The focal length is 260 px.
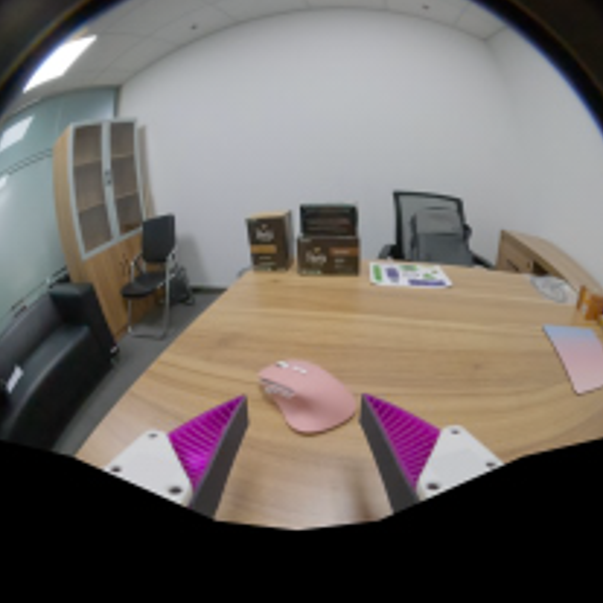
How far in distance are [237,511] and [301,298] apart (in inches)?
16.19

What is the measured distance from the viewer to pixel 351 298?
1.660ft

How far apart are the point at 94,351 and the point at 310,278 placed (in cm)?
148.5

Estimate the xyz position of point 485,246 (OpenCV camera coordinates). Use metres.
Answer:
(1.420, -0.423, 1.552)

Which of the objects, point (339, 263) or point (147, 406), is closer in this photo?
point (147, 406)

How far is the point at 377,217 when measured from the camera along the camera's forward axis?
1.698 m

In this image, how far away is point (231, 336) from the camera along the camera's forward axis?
0.420 meters

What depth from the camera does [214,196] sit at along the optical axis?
1.891 metres

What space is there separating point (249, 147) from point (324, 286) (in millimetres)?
1626

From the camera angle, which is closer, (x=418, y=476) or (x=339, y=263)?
(x=418, y=476)

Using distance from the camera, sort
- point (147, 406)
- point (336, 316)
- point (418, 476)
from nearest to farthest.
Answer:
point (418, 476) → point (147, 406) → point (336, 316)

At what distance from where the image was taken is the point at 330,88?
1.298m

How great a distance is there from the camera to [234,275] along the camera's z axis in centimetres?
220.1

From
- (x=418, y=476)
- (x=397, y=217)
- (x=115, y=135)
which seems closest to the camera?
(x=418, y=476)

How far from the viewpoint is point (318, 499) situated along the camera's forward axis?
0.178 meters

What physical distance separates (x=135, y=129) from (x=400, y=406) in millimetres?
2716

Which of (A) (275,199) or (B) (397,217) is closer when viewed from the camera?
(B) (397,217)

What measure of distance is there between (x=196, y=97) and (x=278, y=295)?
2105 mm

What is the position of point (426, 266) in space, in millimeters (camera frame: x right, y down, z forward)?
(341, -95, 632)

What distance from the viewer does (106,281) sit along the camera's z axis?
1588mm

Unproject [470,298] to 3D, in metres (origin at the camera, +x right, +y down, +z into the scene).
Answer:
(0.369, -0.006, 0.468)

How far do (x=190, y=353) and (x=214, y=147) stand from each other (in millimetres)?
1928

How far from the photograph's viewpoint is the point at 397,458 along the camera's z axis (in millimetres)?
79
